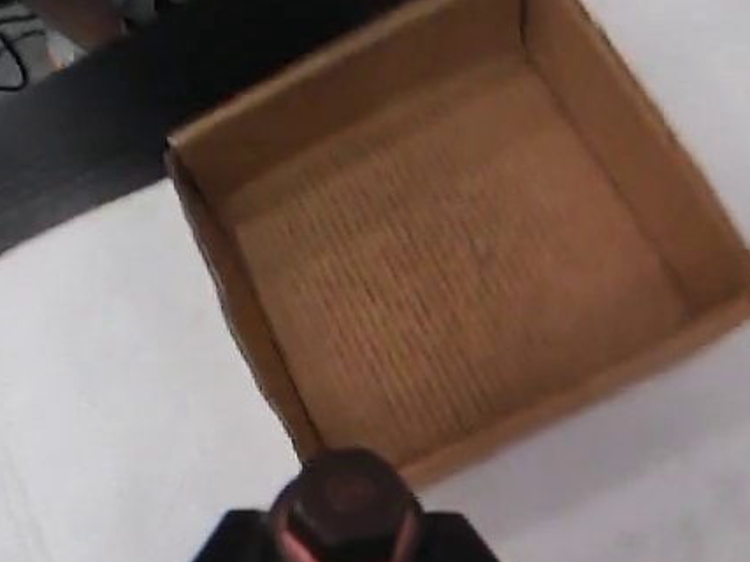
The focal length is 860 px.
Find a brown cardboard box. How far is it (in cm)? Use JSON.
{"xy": [457, 229], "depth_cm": 38.4}
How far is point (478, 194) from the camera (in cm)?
38.9
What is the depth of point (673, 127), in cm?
40.1
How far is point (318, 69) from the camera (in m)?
0.355
